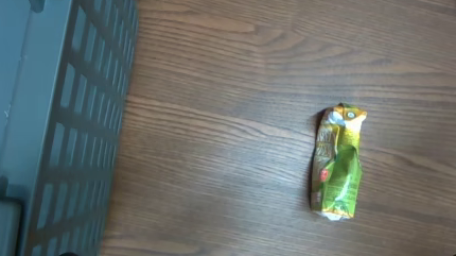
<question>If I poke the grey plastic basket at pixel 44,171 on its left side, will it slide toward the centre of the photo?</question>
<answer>yes</answer>
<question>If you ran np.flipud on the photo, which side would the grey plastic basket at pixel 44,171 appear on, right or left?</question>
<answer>left</answer>
